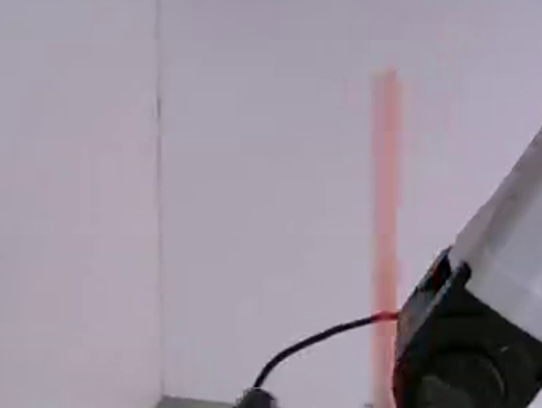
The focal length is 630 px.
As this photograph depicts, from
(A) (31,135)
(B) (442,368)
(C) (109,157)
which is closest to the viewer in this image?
(B) (442,368)

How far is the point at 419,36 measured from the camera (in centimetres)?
72.0

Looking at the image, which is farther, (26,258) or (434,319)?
(26,258)

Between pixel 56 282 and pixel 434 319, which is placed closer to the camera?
pixel 434 319

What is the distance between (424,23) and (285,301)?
1.314 ft

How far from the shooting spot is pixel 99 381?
733 millimetres

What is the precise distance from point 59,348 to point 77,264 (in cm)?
8.1

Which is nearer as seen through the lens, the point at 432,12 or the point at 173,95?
the point at 432,12

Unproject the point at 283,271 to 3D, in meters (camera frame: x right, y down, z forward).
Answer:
(0.019, 0.088, 0.836)

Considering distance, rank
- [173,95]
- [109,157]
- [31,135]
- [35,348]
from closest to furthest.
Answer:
[31,135]
[35,348]
[109,157]
[173,95]

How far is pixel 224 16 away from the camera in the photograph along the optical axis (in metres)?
0.761

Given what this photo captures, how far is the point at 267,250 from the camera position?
0.832 metres

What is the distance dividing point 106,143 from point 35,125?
0.130 m

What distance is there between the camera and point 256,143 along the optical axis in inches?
31.26

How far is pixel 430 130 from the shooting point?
74.6 cm

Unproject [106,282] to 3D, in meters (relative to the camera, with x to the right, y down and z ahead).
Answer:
(-0.179, 0.086, 0.721)

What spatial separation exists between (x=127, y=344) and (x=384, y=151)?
39.4 cm

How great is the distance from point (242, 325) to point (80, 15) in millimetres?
455

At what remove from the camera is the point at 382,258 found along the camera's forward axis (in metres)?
0.804

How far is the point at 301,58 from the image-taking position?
2.477 feet

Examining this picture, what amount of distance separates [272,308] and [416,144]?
0.293m

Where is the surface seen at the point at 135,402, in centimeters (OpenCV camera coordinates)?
(-17.3, 25.5, 83.9)

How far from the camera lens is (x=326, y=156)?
78.1 centimetres
